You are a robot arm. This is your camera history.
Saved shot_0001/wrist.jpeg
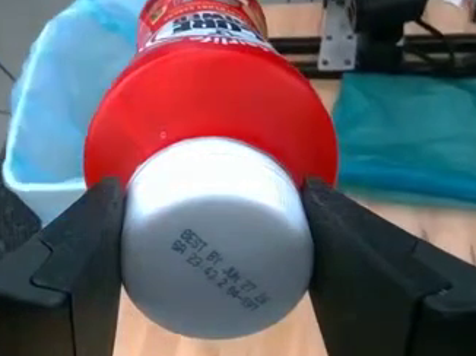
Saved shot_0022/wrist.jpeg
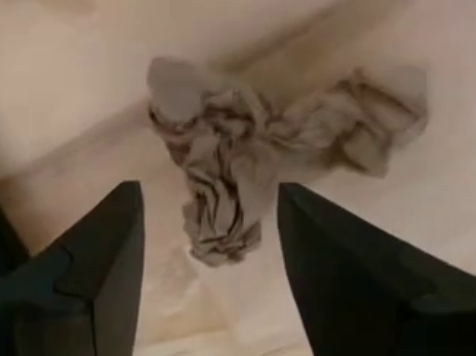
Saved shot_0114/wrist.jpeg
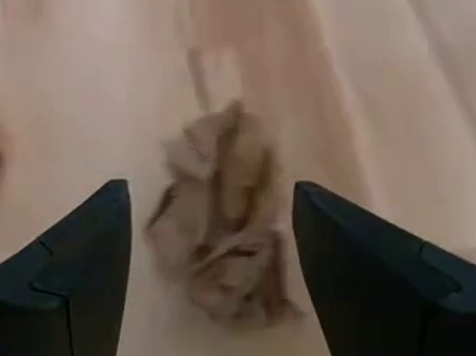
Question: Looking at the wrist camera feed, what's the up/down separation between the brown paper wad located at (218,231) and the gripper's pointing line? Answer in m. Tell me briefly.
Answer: Go 0.015 m down.

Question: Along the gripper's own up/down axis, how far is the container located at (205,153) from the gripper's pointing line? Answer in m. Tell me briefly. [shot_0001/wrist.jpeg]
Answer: You need 0.018 m up.

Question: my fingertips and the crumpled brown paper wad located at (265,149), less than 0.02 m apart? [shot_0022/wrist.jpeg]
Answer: no

